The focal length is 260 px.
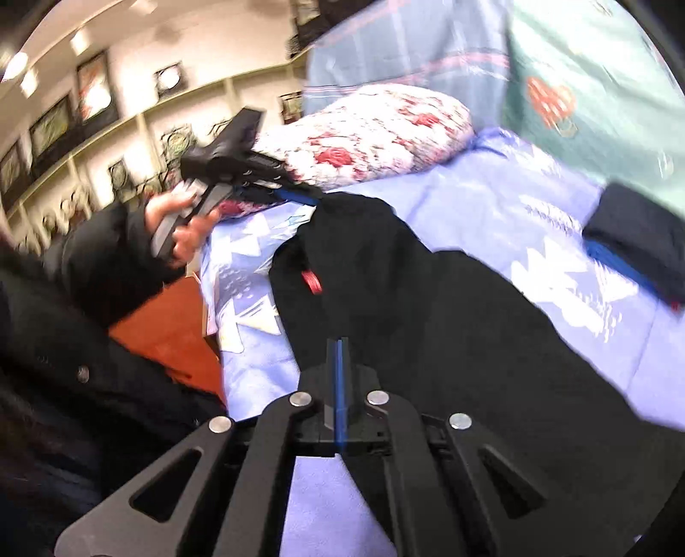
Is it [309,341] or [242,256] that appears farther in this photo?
[242,256]

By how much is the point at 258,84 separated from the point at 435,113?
6.674 ft

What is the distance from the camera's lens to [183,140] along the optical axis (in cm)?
173.9

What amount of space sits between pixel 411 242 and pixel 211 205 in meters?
0.25

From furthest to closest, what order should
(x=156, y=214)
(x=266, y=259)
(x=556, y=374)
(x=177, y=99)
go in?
(x=177, y=99)
(x=266, y=259)
(x=156, y=214)
(x=556, y=374)

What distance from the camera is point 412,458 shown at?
53mm

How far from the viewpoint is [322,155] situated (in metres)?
0.54

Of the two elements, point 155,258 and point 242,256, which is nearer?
point 155,258

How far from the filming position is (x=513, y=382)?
0.19 m

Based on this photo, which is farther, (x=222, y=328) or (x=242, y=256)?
(x=242, y=256)

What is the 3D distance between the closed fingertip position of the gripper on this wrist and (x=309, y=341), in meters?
0.13

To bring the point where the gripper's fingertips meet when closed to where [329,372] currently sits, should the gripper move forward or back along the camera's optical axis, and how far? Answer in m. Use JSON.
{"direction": "back", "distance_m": 0.032}

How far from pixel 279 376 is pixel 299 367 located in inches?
0.80

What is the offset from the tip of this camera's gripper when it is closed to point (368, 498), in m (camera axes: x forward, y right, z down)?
(0.010, 0.020, 0.119)

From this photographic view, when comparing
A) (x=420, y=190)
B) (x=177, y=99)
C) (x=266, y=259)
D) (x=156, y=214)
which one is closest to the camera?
(x=156, y=214)

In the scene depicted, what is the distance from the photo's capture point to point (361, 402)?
8.3cm

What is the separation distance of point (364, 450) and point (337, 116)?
0.79 m

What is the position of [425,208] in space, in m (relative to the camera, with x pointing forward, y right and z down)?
(0.473, 0.165, -0.134)

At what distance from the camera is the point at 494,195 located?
44.6cm

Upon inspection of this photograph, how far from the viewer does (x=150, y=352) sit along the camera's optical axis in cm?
144.3

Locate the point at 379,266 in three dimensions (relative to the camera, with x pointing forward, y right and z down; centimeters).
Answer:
(29.7, 4.6, -1.5)

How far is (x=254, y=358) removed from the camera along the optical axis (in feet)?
0.81

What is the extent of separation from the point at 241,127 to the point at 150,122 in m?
2.27

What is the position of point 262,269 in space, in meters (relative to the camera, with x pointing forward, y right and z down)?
(0.374, -0.111, -0.014)

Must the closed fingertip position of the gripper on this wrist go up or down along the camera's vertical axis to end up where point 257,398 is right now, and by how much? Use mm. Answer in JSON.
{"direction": "down", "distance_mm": 69}

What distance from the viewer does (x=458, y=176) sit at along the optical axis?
541 millimetres

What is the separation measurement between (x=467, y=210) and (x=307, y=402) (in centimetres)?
46.7
